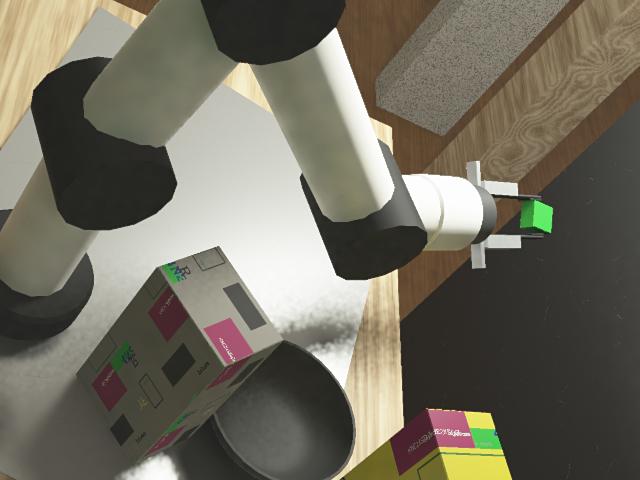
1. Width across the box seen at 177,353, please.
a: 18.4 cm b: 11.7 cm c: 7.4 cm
b
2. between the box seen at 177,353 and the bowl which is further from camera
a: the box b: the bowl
b
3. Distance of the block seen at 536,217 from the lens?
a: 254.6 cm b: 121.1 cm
b
